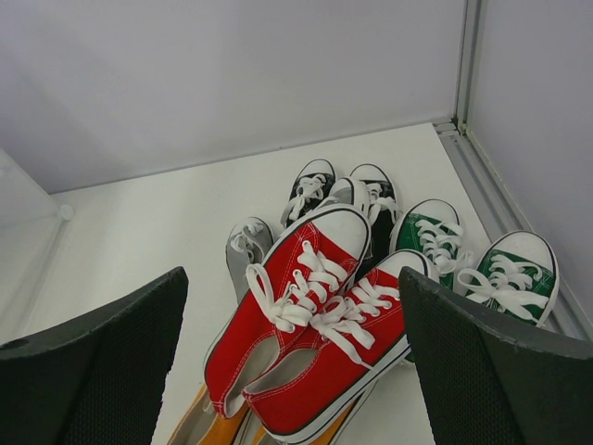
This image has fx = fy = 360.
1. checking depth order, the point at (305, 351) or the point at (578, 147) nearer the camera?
The point at (305, 351) is in front.
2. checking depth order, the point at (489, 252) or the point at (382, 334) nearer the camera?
The point at (382, 334) is in front.
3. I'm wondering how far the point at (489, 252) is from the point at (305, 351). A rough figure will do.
29 cm
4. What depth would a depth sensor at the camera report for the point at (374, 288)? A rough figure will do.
The point at (374, 288) sits about 39 cm away.
